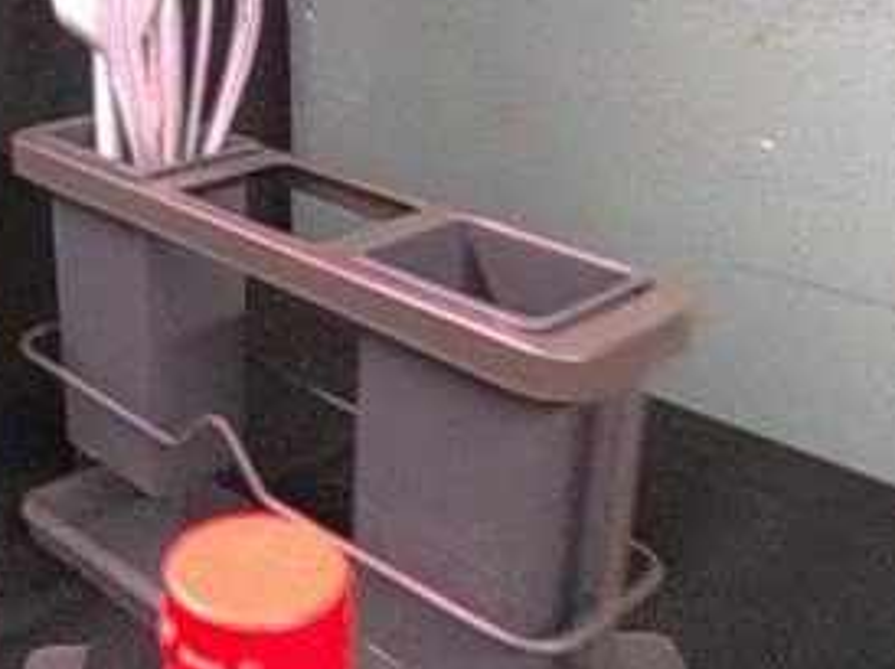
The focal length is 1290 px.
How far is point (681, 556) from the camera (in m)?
0.490
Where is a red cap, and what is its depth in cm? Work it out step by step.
Position in the image: (253, 631)
Edge pixels: (161, 626), (351, 626)
Apparent span = 351 - 161 = 190 px
Real span ~ 2.9 cm
Distance = focal length * real span / apparent span = 1290 * 2.9 / 190 = 19.7 cm
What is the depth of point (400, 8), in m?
1.021
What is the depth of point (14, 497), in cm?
52.4
